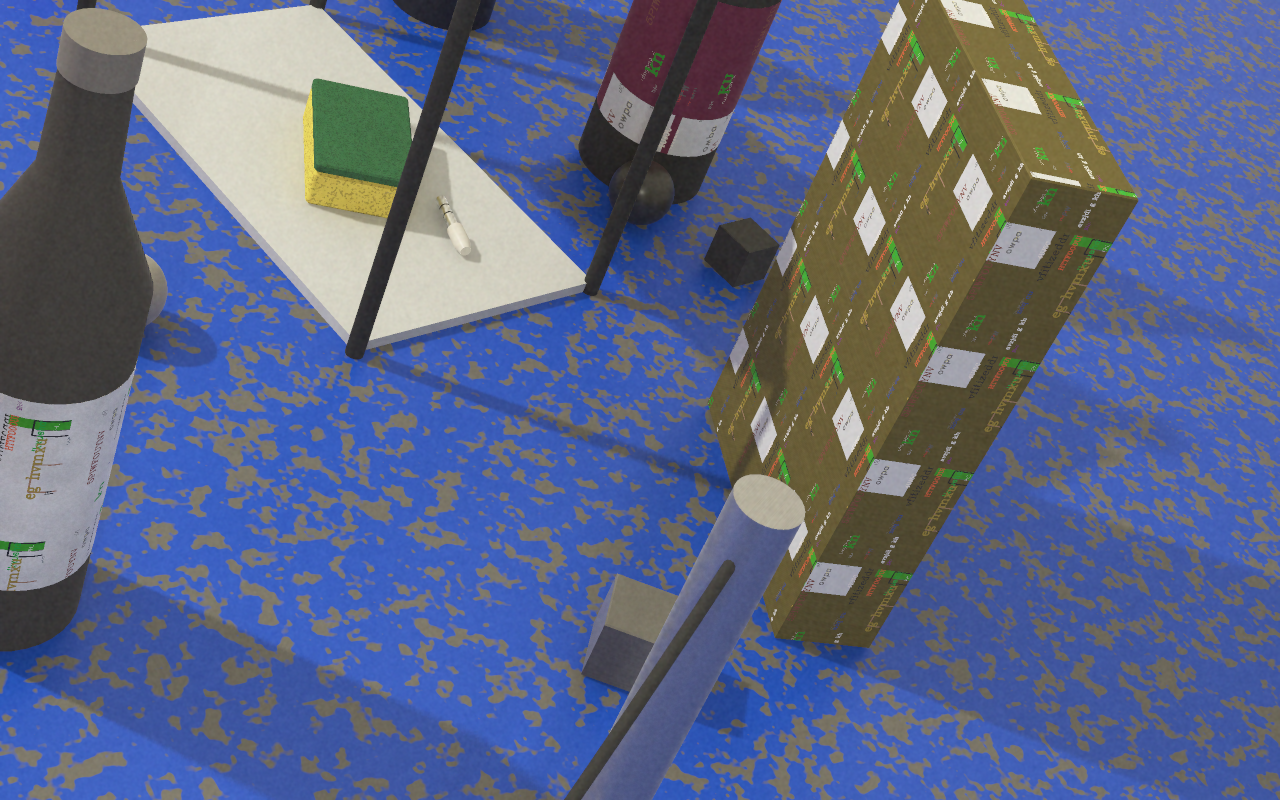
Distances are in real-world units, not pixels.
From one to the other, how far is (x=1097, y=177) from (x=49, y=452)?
468 millimetres

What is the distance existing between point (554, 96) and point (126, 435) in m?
0.491

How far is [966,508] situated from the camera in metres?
1.207

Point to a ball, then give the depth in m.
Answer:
(650, 194), 1.288 m

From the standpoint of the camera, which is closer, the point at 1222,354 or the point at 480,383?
the point at 480,383

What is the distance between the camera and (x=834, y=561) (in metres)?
1.031

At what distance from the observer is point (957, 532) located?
1187 millimetres

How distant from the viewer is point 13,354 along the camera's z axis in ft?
2.571

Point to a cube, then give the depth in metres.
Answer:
(741, 252), 1.287 metres

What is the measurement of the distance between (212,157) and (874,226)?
16.56 inches

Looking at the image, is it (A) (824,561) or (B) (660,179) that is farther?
(B) (660,179)

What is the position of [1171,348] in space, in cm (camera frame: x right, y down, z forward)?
(37.6, -3.6, 142.9)

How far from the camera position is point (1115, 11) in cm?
184.9

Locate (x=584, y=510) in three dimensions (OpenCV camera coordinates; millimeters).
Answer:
(-30, 60, 1091)

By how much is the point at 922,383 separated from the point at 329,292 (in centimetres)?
36.8

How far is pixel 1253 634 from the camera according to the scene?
1210mm

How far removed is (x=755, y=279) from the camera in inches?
51.66

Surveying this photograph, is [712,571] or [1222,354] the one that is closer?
[712,571]

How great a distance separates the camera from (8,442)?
81.1cm
